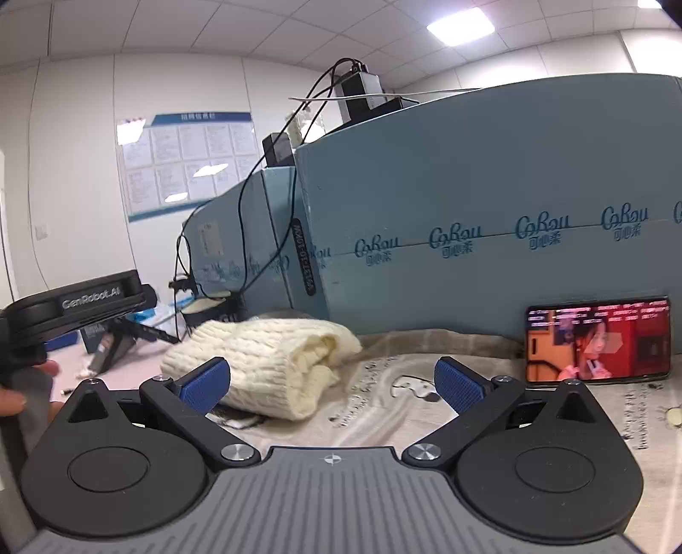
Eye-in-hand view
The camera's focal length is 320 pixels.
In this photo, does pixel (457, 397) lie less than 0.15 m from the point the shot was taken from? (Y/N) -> Y.
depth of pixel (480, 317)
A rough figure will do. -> 0.29 m.
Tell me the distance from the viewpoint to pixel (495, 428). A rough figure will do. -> 0.07 m.
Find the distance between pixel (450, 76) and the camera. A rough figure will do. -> 2.86 m.
